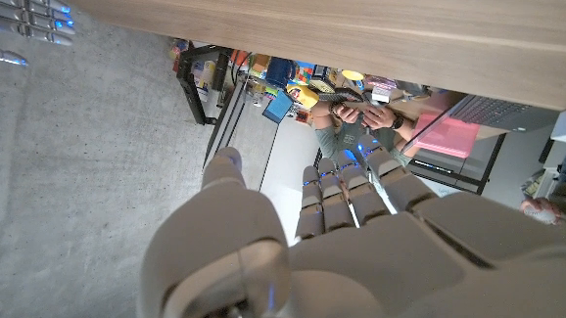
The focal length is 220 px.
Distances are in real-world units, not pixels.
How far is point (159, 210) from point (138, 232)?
148 mm

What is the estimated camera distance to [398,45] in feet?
1.187

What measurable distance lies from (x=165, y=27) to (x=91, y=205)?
0.798 meters

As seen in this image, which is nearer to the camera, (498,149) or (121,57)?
(121,57)

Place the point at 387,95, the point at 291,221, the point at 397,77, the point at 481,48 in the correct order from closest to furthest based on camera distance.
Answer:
1. the point at 481,48
2. the point at 397,77
3. the point at 387,95
4. the point at 291,221

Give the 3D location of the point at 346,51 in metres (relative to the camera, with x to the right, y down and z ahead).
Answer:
(0.122, -0.191, 0.435)

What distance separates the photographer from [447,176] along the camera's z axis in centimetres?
169.5

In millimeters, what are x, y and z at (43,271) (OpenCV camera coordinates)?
(-978, 424, 852)

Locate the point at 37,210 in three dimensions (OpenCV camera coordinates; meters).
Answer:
(-0.913, 0.179, 0.789)

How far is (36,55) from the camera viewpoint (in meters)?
0.695

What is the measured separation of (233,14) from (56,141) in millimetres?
832

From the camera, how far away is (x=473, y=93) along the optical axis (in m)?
0.430

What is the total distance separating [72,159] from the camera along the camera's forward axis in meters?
0.848

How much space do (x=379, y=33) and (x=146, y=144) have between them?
3.776 ft

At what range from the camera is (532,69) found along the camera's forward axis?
31.4 centimetres

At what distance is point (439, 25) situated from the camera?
0.961 feet

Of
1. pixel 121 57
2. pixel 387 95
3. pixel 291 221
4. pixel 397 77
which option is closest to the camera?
pixel 397 77

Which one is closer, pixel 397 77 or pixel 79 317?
pixel 397 77

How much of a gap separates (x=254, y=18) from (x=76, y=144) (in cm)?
88.0

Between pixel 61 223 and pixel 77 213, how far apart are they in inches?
2.33

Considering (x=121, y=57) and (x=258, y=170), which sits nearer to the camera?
(x=121, y=57)

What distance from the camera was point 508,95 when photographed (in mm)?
394

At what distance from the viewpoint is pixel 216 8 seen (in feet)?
1.458
